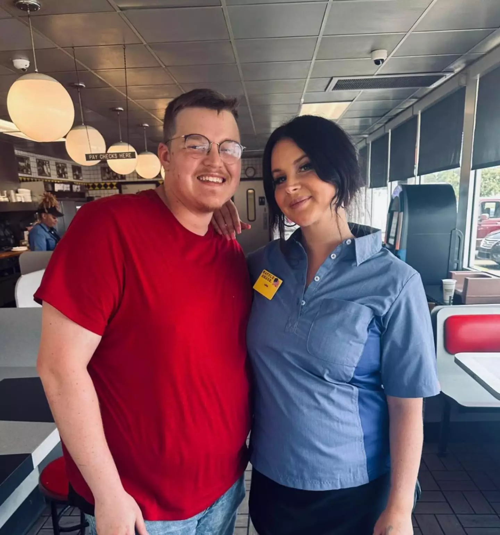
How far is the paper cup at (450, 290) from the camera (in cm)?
272.3
